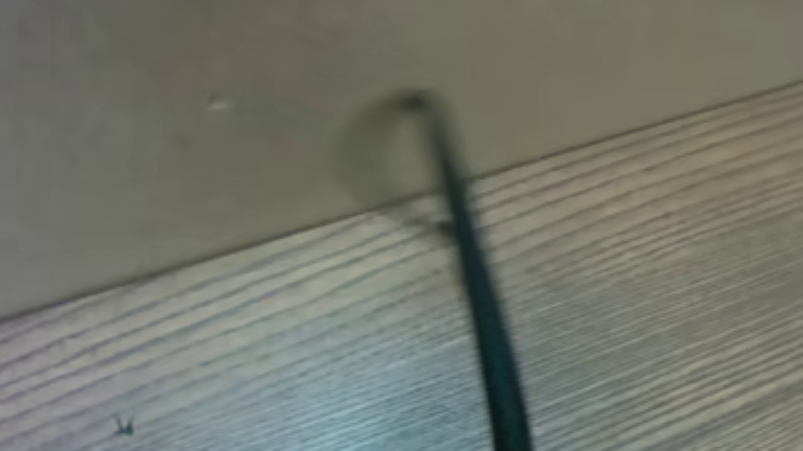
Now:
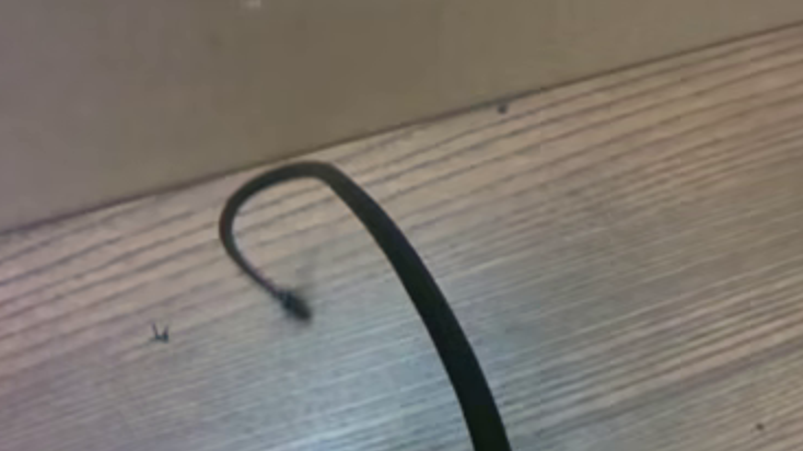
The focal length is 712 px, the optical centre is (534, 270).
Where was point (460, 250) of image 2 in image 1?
[423, 330]
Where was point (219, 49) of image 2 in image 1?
[184, 150]
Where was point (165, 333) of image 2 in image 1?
[129, 426]
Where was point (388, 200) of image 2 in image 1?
[351, 283]
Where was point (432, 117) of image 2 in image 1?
[393, 201]
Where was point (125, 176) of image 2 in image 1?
[90, 270]
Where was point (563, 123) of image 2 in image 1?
[520, 202]
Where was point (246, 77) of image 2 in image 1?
[210, 174]
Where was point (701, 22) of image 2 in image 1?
[647, 104]
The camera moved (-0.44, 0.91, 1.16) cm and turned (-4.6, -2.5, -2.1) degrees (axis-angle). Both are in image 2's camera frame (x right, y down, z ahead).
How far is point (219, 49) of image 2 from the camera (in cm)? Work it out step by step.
Match in image 1: (184, 150)
Lens distortion: small
With the camera's turn undone = (184, 150) rotated by (4.6, 2.5, 2.1) degrees = (222, 81)
Shift in y = 81 - 49 = 32 px
Pixels from centre = 81 - 270 = -189 px
Depth = (focal length * move down - pixels from centre * move ahead) / shift = (712 * 0.91 - (-189) * 1.16) / 32 = (647.92 - (-219.24)) / 32 = 867.16 / 32 = 27.1 cm
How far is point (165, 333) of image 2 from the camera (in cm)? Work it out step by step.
Match in image 1: (129, 426)
Lens distortion: small
With the camera's turn undone = (129, 426) rotated by (4.6, 2.5, 2.1) degrees = (170, 350)
Shift in y = 350 - 333 = 17 px
Pixels from centre = 350 - 270 = 80 px
Depth = (focal length * move down - pixels from centre * move ahead) / shift = (712 * 0.91 - 80 * 1.16) / 17 = (647.92 - 92.8) / 17 = 555.12 / 17 = 32.7 cm
